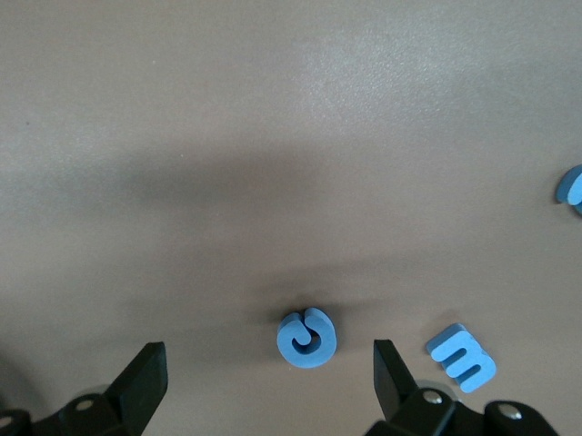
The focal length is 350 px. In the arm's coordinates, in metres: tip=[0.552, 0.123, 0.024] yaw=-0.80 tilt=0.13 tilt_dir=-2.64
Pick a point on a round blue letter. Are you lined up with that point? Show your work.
Round blue letter: pixel (307, 338)
Where the gripper would land: (274, 313)
Gap right in the image: about 0.018 m
Gap up in the image: about -0.010 m
Image right, in the arm's axes = (cos(yaw), sin(yaw)) = (cos(-0.80), sin(-0.80)) = (0.697, -0.717)
Image up, in the arm's axes = (-sin(yaw), cos(yaw)) = (0.717, 0.697)
Move = gap right * image right + gap up * image up = 0.018 * (0.697, -0.717) + (-0.010) * (0.717, 0.697) = (0.005, -0.020) m
Target = tip + move = (0.552, 0.123) + (0.005, -0.020) = (0.557, 0.103) m
Distance to move = sqrt(0.005^2 + (-0.020)^2) = 0.021 m
Lined up (within 0.02 m)? 0.021 >= 0.02, so no
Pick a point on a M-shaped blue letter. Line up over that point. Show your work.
M-shaped blue letter: pixel (462, 357)
Where the gripper would land: (274, 313)
Gap right in the image: about 0.103 m
Gap up in the image: about -0.023 m
Image right, in the arm's axes = (cos(yaw), sin(yaw)) = (cos(-0.80), sin(-0.80)) = (0.697, -0.717)
Image up, in the arm's axes = (-sin(yaw), cos(yaw)) = (0.717, 0.697)
Move = gap right * image right + gap up * image up = 0.103 * (0.697, -0.717) + (-0.023) * (0.717, 0.697) = (0.055, -0.090) m
Target = tip + move = (0.552, 0.123) + (0.055, -0.090) = (0.607, 0.033) m
Distance to move = sqrt(0.055^2 + (-0.090)^2) = 0.105 m
Already lined up (within 0.02 m)? 0.105 >= 0.02, so no
